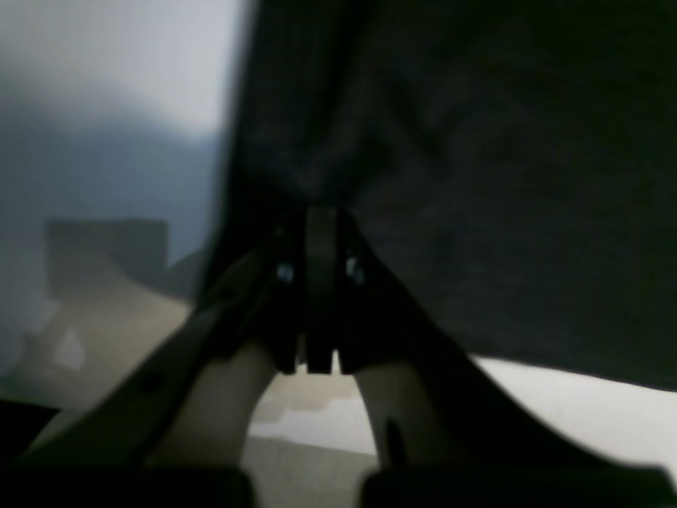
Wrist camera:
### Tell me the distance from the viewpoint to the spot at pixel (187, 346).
2.6in

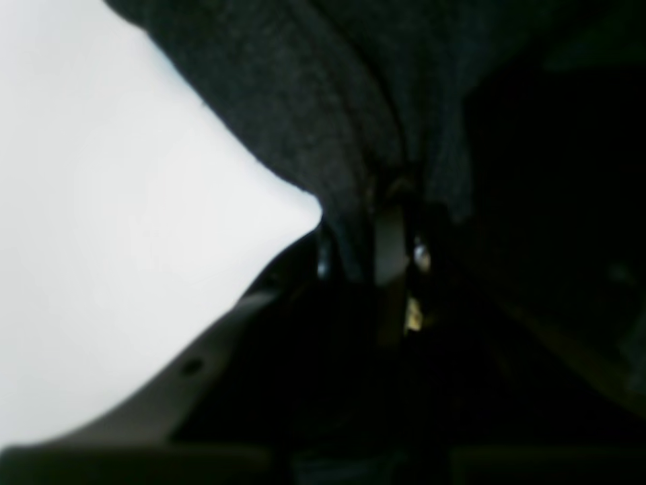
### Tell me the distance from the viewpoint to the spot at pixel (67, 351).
7.3in

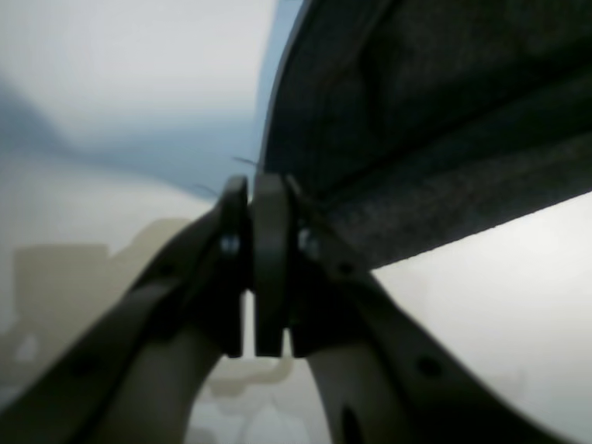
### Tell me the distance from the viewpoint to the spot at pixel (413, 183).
7.4in

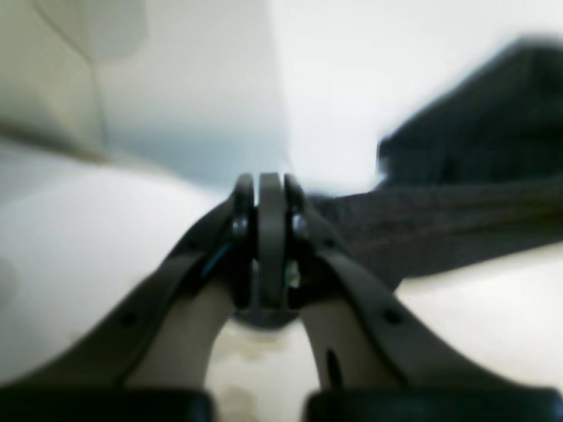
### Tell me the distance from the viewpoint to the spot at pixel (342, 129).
11.6in

